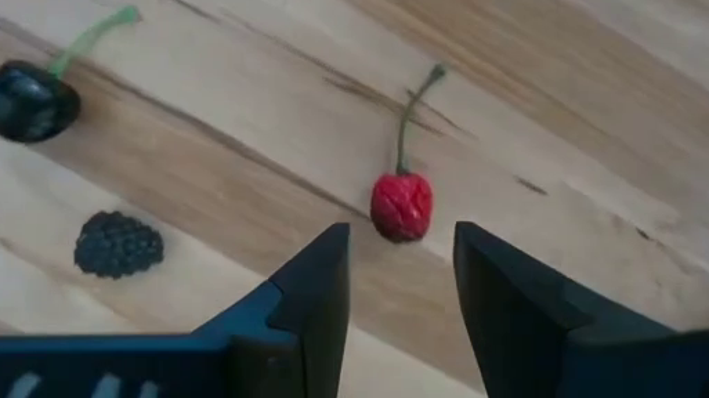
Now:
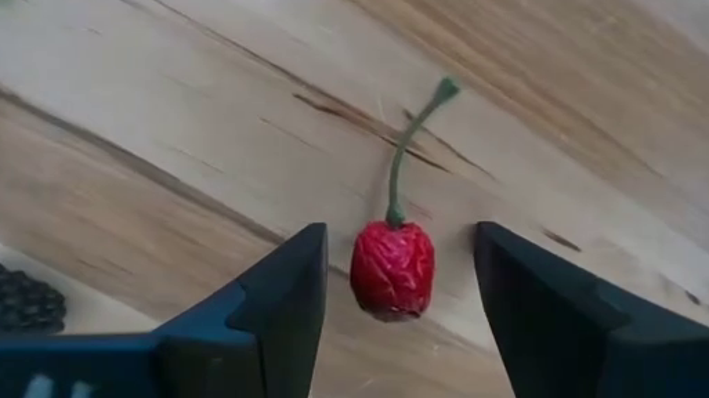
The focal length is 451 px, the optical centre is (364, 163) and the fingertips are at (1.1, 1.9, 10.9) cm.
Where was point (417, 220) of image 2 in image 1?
[419, 170]
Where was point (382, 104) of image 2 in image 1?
[388, 84]
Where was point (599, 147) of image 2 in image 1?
[553, 111]
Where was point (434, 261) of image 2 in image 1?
[432, 199]
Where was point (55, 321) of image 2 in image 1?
[158, 253]
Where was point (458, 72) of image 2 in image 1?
[447, 61]
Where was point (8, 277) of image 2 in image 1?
[126, 220]
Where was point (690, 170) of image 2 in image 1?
[625, 126]
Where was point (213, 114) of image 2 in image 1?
[269, 95]
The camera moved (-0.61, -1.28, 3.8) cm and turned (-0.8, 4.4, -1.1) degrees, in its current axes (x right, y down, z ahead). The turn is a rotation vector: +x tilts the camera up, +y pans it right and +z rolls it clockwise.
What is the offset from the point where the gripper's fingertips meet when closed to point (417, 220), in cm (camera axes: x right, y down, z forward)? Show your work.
Same point in image 1: (419, 170)
Lens distortion: small
Without the rotation = (419, 170) rotated by (0.8, -4.4, 1.1) degrees = (384, 164)
Parallax in y = 164 − 220 = -56 px
Pixels from centre = 164 − 163 = 1 px
Depth = (focal length × move down − pixels from centre × move ahead) / parallax = (451 × (-1.28) − 1 × 3.8) / (-56) = (-577.28 − 3.8) / (-56) = -581.08 / (-56) = 10.4 cm
Right of the camera = (x − centre x) × depth / focal length = (417 − 364) × 10.4 / 451 = 1.2 cm
Down from the camera = (y − centre y) × depth / focal length = (220 − 163) × 10.4 / 451 = 1.3 cm
From the fingertips = (right, down, depth) − fingertips = (1.2, 1.3, 10.4) − (1.1, 1.9, 10.9) = (0.1, -0.6, -0.5) cm
Is that point where the fingertips would close? yes
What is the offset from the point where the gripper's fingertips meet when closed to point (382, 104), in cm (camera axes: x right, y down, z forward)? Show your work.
Same point in image 1: (388, 84)
Lens distortion: small
Without the rotation = (388, 84) rotated by (0.8, -4.4, 1.1) degrees = (355, 78)
Parallax in x = 355 − 382 = -27 px
Pixels from centre = 355 − 364 = -9 px
Depth = (focal length × move right − pixels from centre × move ahead) / parallax = (451 × (-0.61) − (-9) × 3.8) / (-27) = (-275.11 − (-34.2)) / (-27) = -240.91 / (-27) = 8.9 cm
Right of the camera = (x − centre x) × depth / focal length = (382 − 364) × 8.9 / 451 = 0.4 cm
Down from the camera = (y − centre y) × depth / focal length = (104 − 163) × 8.9 / 451 = -1.2 cm
From the fingertips = (right, down, depth) − fingertips = (0.4, -1.2, 8.9) − (1.1, 1.9, 10.9) = (-0.7, -3.1, -2.0) cm
Is that point where the fingertips would close? no
